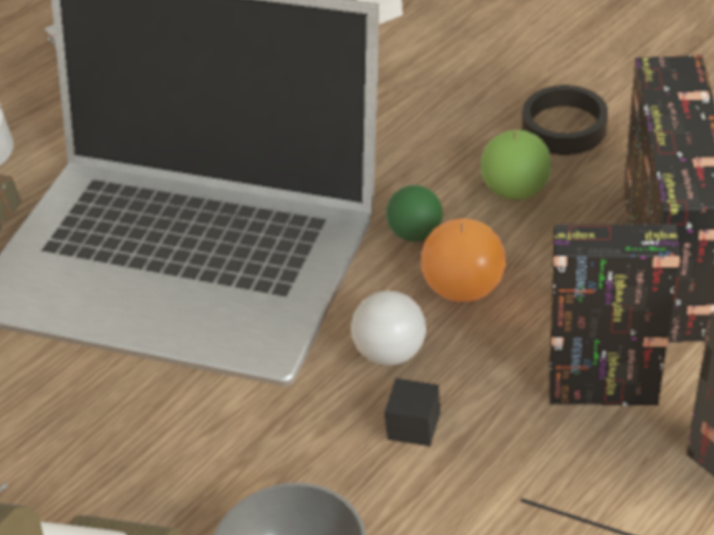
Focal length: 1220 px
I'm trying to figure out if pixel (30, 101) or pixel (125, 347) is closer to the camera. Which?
Pixel (125, 347)
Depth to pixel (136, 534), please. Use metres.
0.834 m
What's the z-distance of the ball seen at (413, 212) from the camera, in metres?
1.182 m
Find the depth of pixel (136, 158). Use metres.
1.309 m
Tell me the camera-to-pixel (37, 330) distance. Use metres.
1.169 m
